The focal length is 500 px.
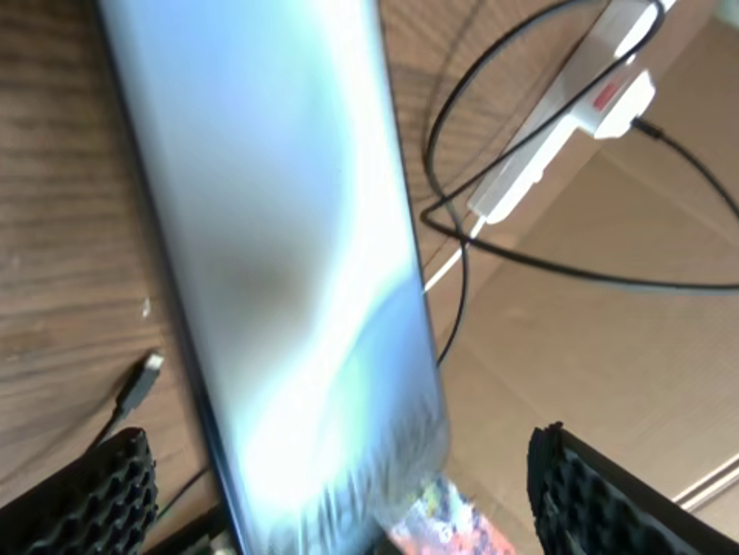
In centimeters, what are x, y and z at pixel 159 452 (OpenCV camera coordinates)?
(-13.5, 11.2, 31.1)

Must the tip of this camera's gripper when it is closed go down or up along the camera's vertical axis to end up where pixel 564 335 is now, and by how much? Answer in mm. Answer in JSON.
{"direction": "down", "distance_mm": 61}

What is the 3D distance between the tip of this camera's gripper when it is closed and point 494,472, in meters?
0.927

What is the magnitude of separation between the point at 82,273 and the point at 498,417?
0.863 metres

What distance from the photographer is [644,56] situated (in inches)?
21.80

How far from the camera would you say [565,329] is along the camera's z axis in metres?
0.841

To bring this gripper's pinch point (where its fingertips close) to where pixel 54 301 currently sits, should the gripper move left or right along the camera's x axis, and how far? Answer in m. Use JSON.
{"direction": "left", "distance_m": 0.094}

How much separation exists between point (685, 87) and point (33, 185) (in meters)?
0.846

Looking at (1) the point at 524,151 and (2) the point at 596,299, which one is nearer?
(1) the point at 524,151

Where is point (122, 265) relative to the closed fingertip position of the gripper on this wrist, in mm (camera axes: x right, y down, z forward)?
(-78, -38, 73)

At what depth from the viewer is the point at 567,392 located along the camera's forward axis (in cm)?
85.3

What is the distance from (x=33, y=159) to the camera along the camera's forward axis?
118 mm

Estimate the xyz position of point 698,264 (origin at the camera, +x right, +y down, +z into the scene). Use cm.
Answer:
(47.1, -1.9, 75.1)

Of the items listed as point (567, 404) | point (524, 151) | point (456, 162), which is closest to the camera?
point (456, 162)

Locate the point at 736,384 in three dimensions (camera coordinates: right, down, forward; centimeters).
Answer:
(52.2, 15.3, 74.9)

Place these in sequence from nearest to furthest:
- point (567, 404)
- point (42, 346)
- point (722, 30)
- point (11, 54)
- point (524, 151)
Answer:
1. point (11, 54)
2. point (42, 346)
3. point (524, 151)
4. point (722, 30)
5. point (567, 404)

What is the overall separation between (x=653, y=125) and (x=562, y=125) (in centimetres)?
46.2

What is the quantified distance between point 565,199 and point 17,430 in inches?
31.34

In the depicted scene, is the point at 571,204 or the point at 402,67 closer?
the point at 402,67

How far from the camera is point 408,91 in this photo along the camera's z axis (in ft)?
0.765

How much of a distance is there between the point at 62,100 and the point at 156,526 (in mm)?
409

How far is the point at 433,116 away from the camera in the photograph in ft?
0.889

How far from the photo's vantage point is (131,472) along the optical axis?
8.6 cm

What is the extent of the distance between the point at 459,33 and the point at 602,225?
0.650 metres

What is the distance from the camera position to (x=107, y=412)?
0.228 m

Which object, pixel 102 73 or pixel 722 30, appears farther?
pixel 722 30

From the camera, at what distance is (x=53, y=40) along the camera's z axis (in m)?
0.103
